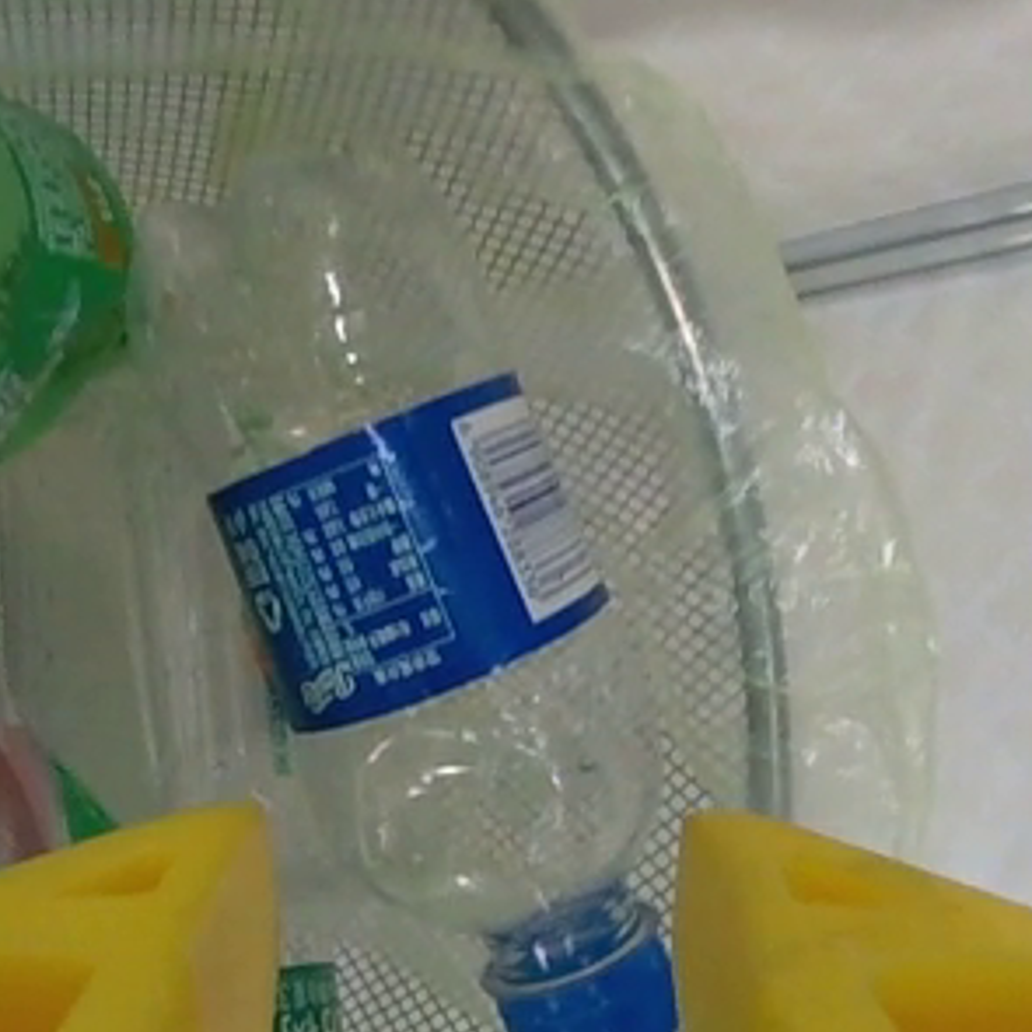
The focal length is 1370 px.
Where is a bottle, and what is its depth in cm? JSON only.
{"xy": [449, 669], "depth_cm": 20.6}
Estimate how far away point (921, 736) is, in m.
0.247
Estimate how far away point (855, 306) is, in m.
0.836
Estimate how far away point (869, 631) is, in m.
0.243
